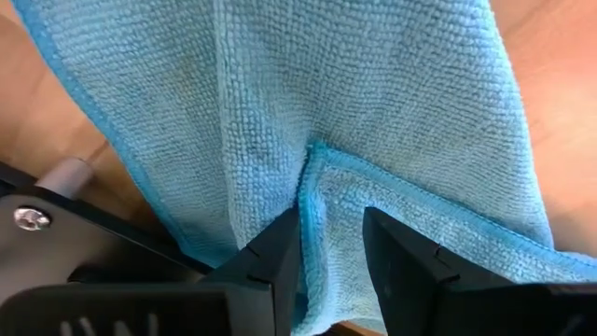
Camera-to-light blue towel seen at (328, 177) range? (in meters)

0.107 m

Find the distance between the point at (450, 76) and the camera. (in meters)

0.085 m

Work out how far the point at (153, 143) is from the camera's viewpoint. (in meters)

0.102 m

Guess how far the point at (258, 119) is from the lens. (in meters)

0.090 m

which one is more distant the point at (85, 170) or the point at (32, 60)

the point at (85, 170)

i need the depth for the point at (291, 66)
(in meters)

0.086 m

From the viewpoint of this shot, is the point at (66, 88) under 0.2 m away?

yes

